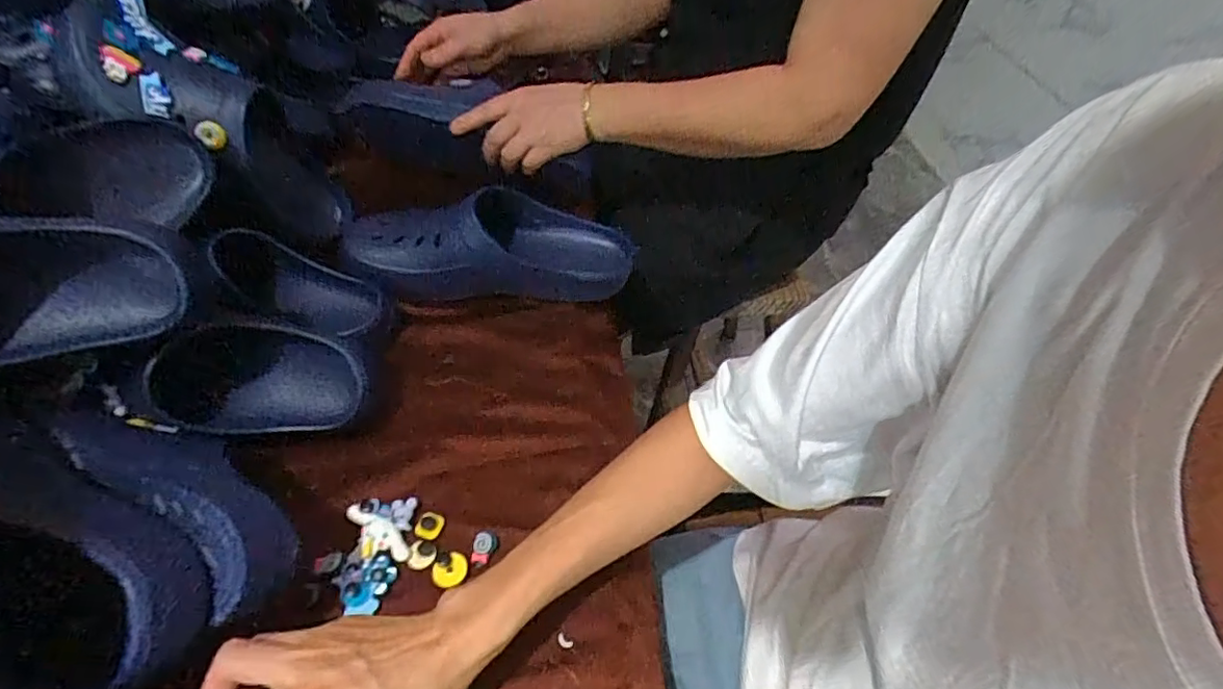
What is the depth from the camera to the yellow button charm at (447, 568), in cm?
43.3
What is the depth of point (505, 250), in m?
0.568
